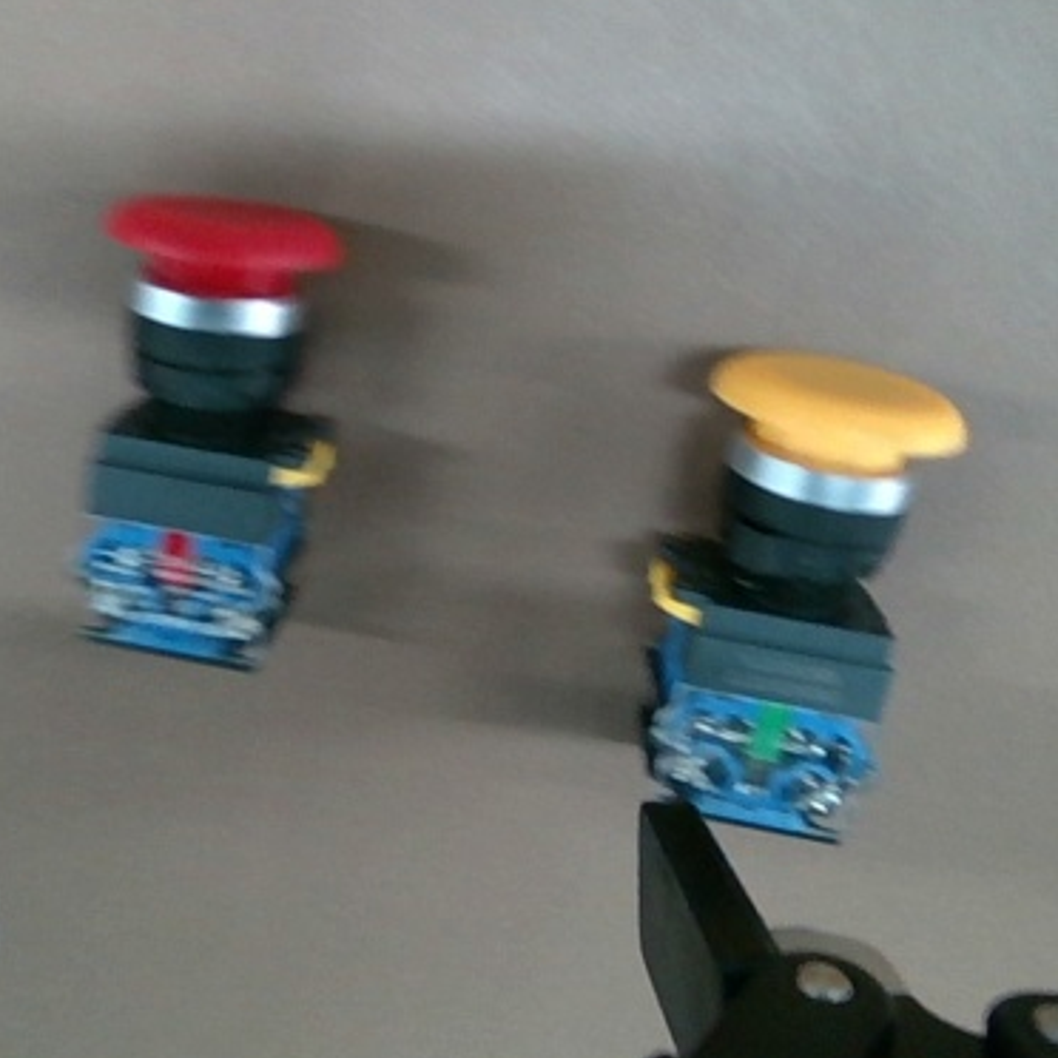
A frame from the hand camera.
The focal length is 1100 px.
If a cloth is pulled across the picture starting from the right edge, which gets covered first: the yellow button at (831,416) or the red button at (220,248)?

the yellow button

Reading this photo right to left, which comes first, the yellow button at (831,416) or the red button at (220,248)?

the yellow button

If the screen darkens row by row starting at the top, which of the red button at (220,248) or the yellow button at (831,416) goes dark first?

the red button

